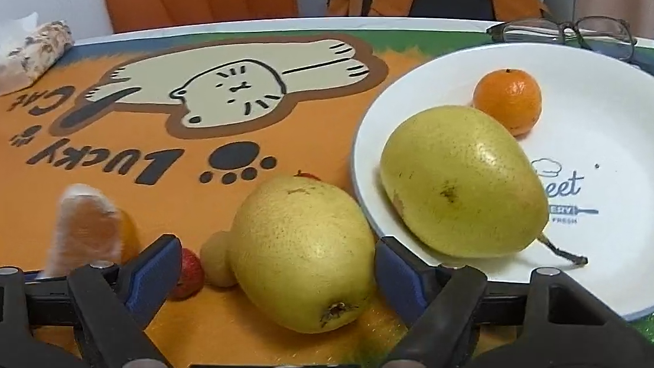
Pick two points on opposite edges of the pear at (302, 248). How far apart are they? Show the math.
True size ≈ 5.4 cm
Endpoints: (260, 313), (341, 189)
Size in pixels = √((341 − 260)² + (313 − 189)²) = 148 px
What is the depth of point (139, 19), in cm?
103.5
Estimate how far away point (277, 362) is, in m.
0.17
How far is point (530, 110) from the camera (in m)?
0.22
